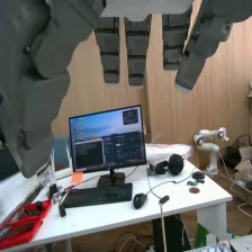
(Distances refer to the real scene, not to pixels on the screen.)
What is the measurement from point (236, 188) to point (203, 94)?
126.6 cm

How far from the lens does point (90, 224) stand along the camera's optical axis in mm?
766

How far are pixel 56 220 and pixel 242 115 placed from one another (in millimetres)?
3353

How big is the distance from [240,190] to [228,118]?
3.900 feet

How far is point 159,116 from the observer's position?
2671 millimetres

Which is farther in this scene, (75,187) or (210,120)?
(210,120)

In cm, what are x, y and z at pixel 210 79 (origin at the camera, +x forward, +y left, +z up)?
(277.4, -150.8, 63.2)

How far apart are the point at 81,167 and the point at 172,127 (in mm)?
1971

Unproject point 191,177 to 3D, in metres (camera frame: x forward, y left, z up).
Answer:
(1.015, -0.424, -0.257)

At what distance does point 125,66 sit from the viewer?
2812mm

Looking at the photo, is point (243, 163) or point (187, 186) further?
point (243, 163)

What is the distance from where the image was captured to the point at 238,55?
110.15 inches

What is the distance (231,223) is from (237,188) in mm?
510

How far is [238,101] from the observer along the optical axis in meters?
2.881

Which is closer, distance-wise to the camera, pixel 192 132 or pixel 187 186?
pixel 187 186

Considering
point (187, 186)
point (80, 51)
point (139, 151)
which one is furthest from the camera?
point (80, 51)

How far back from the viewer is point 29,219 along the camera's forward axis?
2.709 ft

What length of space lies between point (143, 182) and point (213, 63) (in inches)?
98.38

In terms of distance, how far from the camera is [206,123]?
9.285 ft

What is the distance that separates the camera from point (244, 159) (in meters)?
2.325

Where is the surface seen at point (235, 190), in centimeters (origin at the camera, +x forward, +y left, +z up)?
(214.4, -151.6, -68.9)

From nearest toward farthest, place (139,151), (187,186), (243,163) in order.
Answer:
(187,186) → (139,151) → (243,163)

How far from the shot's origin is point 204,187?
2.938 feet
